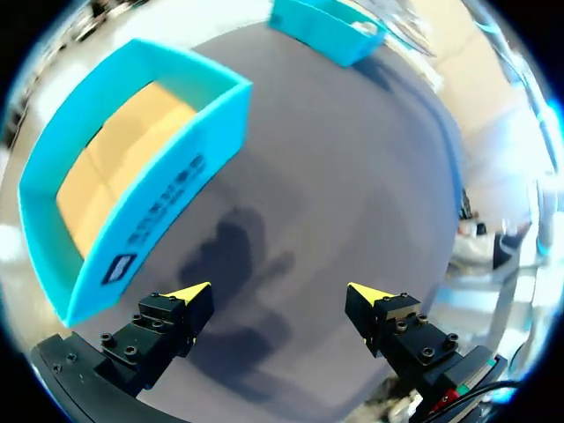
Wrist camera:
Q: what depth is the spot at pixel (166, 258) at
Give it in cm.
A: approximately 24.0 cm
Q: If I'm looking through this camera, how far away is the spot at pixel (190, 260) in cm?
A: approximately 25.0 cm
Q: How far is the spot at pixel (178, 186) from where the picture was taken in cm?
A: approximately 19.3 cm
Q: Compare the spot at pixel (358, 339) with the spot at pixel (385, 131): which one is closer to the camera?
A: the spot at pixel (358, 339)
Q: Distance, the spot at pixel (166, 258) to the spot at pixel (190, 260) in cm?
A: approximately 4.0 cm
